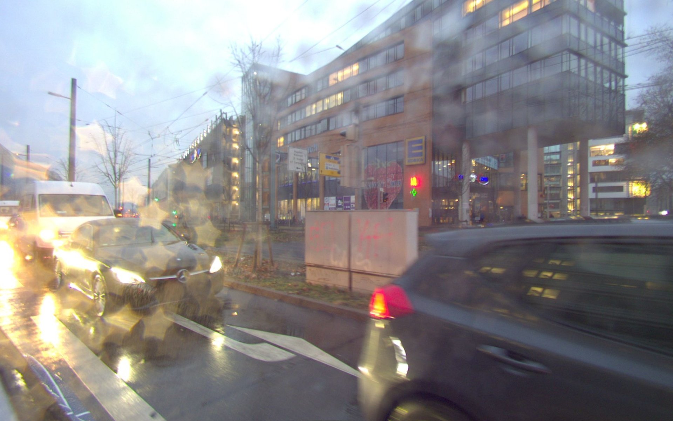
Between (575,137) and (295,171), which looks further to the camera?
(575,137)

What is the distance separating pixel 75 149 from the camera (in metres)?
21.8

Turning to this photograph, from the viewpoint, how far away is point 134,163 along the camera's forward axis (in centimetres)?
1653

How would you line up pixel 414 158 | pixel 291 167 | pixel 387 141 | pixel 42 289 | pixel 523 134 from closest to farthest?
pixel 42 289, pixel 291 167, pixel 523 134, pixel 414 158, pixel 387 141

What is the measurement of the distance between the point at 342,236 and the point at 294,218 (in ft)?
158

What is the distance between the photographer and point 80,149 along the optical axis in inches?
866

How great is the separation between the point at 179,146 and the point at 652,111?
34252 millimetres

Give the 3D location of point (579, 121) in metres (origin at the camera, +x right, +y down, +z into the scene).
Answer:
(21.97, -7.53, 30.99)

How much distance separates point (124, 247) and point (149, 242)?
2.91 ft

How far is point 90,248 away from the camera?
17.9 ft

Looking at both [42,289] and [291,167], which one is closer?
[42,289]

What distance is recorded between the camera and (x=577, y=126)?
32.4m

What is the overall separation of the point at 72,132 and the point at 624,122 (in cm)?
4114

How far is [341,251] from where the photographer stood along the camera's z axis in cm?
641

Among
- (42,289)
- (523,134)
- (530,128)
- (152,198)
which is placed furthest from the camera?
(152,198)

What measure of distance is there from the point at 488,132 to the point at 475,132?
5.52 feet

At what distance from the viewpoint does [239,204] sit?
7692cm

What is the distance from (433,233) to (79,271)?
5672mm

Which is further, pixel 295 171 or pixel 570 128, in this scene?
pixel 570 128

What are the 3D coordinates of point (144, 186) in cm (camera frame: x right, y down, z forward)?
(-2764, -329, 5166)

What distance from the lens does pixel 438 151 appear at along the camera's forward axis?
44669 millimetres

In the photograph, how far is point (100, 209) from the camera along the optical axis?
11744 millimetres

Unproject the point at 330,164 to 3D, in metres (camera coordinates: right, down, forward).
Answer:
(-0.06, -4.28, 33.94)
